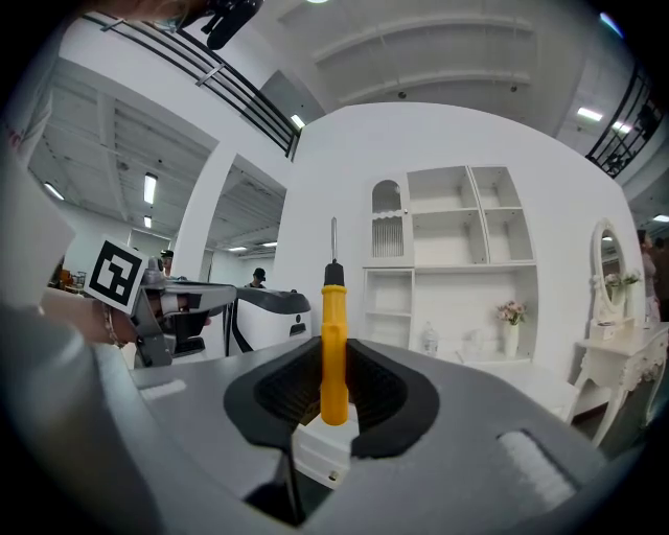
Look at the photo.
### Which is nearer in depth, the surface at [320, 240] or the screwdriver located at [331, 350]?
Comparing the surface at [320, 240] with the screwdriver located at [331, 350], the nearer to the camera is the screwdriver located at [331, 350].

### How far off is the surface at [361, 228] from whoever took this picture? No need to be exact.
The surface at [361, 228] is at a depth of 122 centimetres.

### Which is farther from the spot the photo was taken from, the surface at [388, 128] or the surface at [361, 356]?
Of the pair the surface at [388, 128] and the surface at [361, 356], the one farther out is the surface at [388, 128].

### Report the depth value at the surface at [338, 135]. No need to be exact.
The camera is separated from the surface at [338, 135] by 158 centimetres.

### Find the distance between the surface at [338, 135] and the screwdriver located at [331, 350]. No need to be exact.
Measured in 3D, the distance from the surface at [338, 135] to the screwdriver located at [331, 350] is 217 centimetres.

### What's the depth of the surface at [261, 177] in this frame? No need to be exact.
The camera sees the surface at [261, 177] at a depth of 159 centimetres.

